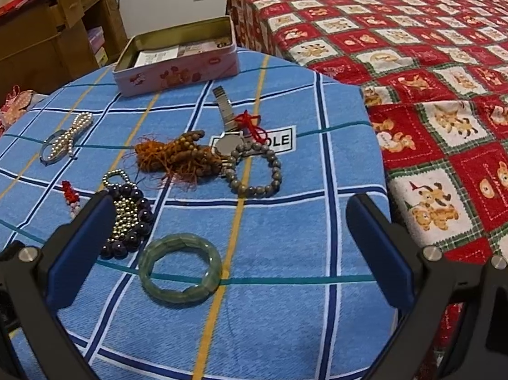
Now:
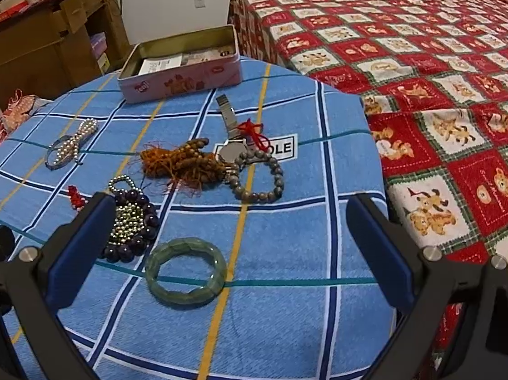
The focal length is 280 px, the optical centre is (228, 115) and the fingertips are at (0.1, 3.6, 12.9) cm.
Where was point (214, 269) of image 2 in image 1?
[209, 266]
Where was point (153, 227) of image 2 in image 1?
[147, 222]
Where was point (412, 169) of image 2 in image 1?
[414, 162]
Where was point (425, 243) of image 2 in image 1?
[427, 240]
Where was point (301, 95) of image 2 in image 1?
[300, 86]
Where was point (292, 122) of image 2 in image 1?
[290, 114]
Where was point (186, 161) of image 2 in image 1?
[181, 154]
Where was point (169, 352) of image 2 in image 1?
[163, 352]
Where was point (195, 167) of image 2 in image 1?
[190, 160]
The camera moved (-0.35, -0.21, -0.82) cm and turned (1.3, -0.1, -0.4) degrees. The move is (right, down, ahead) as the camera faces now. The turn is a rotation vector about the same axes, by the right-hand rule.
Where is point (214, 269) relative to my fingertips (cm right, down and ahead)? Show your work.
In image 1: (209, 266)
Lens distortion: too large to triangulate
Estimated depth: about 18.7 cm
Right of the camera: about -1.0 cm
Down from the camera: about 11.6 cm
Offset = (right, down, depth) - fingertips = (-1.0, 11.6, 18.7) - (0.1, 3.6, 12.9) = (-1.1, 8.0, 5.8) cm
Is that point where the fingertips would close? no
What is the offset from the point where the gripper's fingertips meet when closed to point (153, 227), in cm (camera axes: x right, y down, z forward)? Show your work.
In image 1: (147, 222)
Lens distortion: too large to triangulate
Estimated depth: about 23.9 cm
Right of the camera: about -6.9 cm
Down from the camera: about 10.4 cm
Offset = (right, down, depth) - fingertips = (-6.9, 10.4, 23.9) - (0.1, 3.6, 12.9) = (-7.0, 6.8, 11.0) cm
Is that point where the fingertips would close? no
